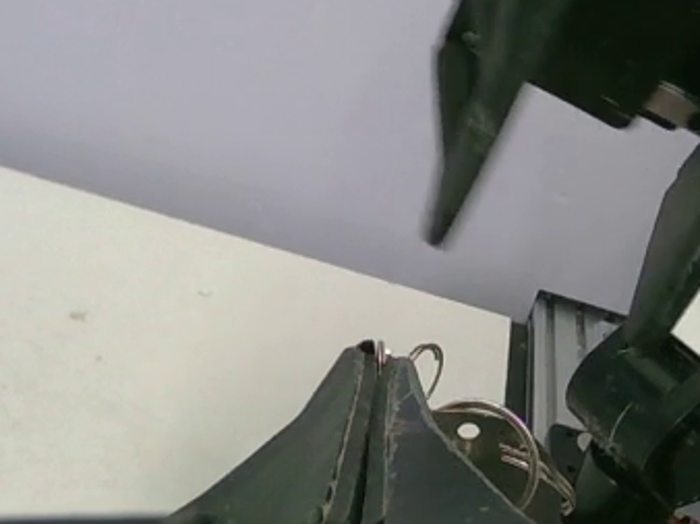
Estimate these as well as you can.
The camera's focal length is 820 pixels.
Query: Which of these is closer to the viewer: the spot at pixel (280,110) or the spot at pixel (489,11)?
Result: spot at pixel (489,11)
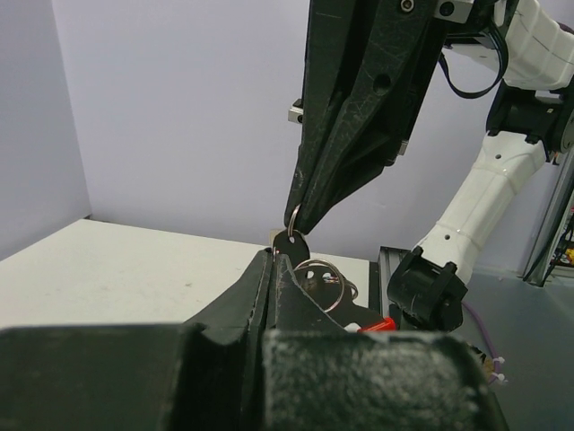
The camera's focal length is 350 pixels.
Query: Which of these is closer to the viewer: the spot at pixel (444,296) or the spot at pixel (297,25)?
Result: spot at pixel (444,296)
